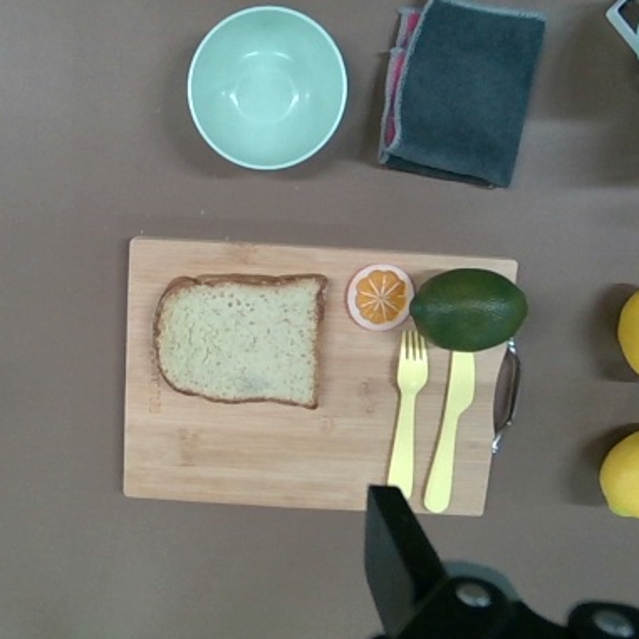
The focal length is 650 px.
- What sideways direction in this view does the blue bowl located at (265, 86) need to be moved for it to be in line with the gripper?
(A) left
(B) right
- A
- Looking at the photo, should the gripper move up or down to increase its distance from the blue bowl located at (265, 86)?
(A) down
(B) up
- A
- Using the blue bowl located at (265, 86) as the anchor, which vertical direction in the image is the cutting board located at (195, 450)? Pick up or down.
(A) down
(B) up
- A
- Horizontal centring check: should the cutting board located at (195, 450) move left or right, with the camera held still?
(A) left
(B) right
- B
